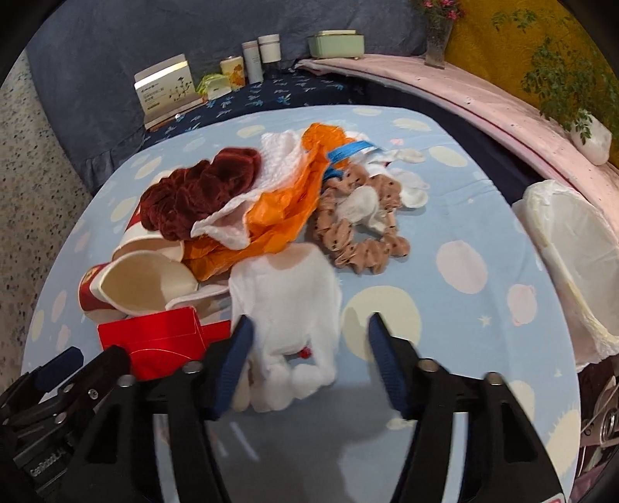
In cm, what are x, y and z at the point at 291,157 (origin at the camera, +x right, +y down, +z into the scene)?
(-1.2, -6.2, 13.5)

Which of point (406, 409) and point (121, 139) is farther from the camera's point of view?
point (121, 139)

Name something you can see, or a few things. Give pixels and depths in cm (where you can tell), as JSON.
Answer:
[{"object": "white glove", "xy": [290, 310], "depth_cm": 12.7}, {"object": "tan scrunchie", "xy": [360, 232], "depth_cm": 17.3}, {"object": "white bag", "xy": [573, 255]}, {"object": "dark red scrunchie", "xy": [197, 194], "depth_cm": 12.1}, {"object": "pink ledge", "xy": [484, 101]}]

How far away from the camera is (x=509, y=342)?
4.64 inches

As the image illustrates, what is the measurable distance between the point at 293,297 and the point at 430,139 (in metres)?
0.301

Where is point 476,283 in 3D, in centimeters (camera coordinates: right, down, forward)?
(12.4, 1.8, 14.8)

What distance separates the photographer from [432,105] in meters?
0.462

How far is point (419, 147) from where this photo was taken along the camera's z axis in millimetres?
264

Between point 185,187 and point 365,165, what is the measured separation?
0.137 meters

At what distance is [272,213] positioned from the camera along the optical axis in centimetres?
11.6

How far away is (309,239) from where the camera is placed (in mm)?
163

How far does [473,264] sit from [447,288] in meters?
0.037

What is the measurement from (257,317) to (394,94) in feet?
2.465

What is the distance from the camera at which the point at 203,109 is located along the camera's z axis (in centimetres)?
57.0

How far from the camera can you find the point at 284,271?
0.134 meters

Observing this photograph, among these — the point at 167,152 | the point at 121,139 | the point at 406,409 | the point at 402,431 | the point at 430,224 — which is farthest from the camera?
the point at 121,139

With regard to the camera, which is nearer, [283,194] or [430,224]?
[283,194]

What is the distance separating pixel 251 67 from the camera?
0.672 meters
